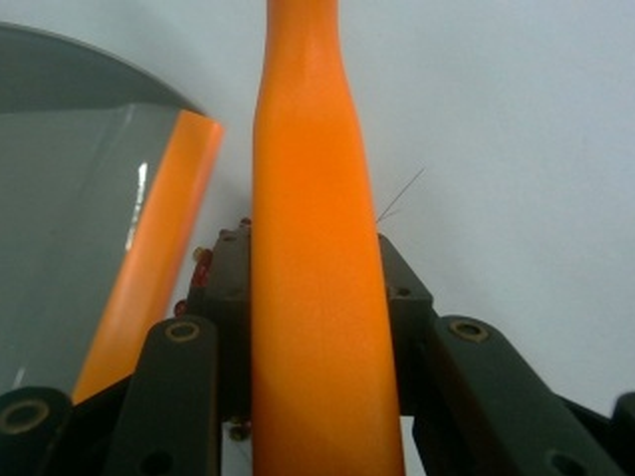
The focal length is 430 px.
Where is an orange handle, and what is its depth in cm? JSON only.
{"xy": [323, 377], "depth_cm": 6.8}
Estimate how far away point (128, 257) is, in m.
0.136
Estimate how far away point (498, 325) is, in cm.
13.8
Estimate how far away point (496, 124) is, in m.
0.166
